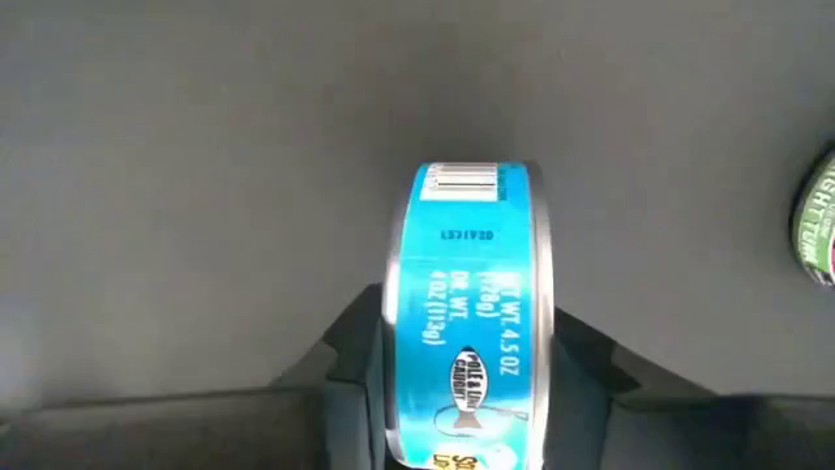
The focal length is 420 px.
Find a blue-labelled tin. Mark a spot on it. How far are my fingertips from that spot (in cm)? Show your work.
Where the fingertips would meet: pixel (460, 308), depth ≈ 10.9 cm
Blue-labelled tin: pixel (469, 320), depth ≈ 8.2 cm
Forward = object depth - fingertip depth = 8.2 - 10.9 = -2.7 cm
Right of the fingertips ≈ -0.1 cm
Down from the fingertips ≈ -0.2 cm
Total distance = √(forward² + right² + down²) = √((-2.7)² + (-0.1)² + (-0.2)²) = 2.7 cm
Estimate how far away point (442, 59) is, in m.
0.144
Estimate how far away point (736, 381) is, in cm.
19.5
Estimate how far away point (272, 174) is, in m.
0.160
